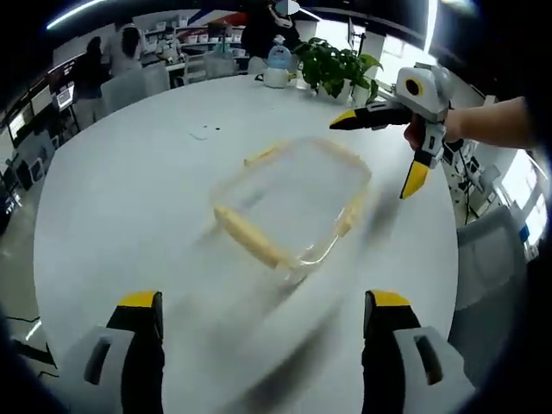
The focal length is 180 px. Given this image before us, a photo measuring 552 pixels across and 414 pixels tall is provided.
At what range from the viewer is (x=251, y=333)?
13.9 centimetres

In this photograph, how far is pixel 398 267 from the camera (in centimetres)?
19.5

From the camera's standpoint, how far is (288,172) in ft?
0.950

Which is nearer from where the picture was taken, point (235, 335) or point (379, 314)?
point (379, 314)

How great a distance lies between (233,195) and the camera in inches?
9.65

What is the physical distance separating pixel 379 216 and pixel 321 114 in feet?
1.342

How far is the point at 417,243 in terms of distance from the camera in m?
0.225

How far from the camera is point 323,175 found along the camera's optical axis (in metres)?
0.297

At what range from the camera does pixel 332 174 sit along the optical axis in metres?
0.302

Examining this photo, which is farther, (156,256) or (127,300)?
(156,256)

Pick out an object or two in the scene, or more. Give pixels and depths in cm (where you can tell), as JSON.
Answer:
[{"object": "potted plant", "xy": [335, 65], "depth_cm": 49.2}, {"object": "water bottle", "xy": [278, 65]}, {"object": "white round table", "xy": [129, 190], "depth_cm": 22.9}, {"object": "clear plastic food container", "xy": [293, 203]}]

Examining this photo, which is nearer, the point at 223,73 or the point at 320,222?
the point at 320,222

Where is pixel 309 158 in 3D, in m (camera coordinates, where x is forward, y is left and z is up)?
(0.327, -0.070, 0.095)

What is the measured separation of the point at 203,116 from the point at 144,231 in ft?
1.183

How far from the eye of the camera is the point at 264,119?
16.69 inches

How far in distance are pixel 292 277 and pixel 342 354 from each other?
102mm

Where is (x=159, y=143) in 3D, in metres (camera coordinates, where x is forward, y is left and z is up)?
(0.320, 0.241, 0.140)

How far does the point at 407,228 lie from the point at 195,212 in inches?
12.83
